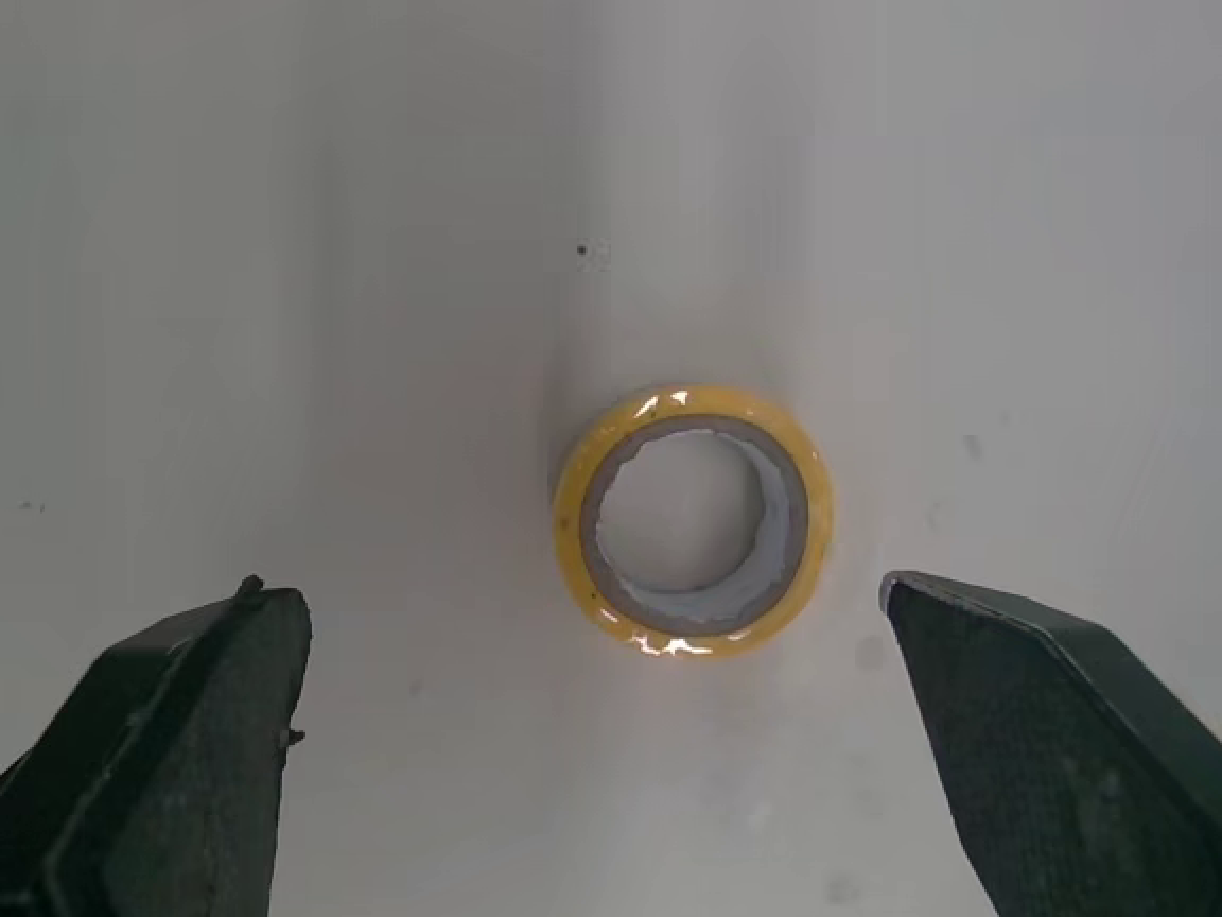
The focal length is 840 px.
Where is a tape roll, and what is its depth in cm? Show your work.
Position in the image: (720, 620)
Endpoints: (554, 522), (832, 522)
Apparent size = 832 - 554 = 278 px
Actual size ≈ 4.4 cm
Distance = focal length * actual size / apparent size = 840 * 4.4 / 278 = 13.3 cm
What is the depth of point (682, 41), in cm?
12.9
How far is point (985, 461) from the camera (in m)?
0.135
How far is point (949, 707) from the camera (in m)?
0.087
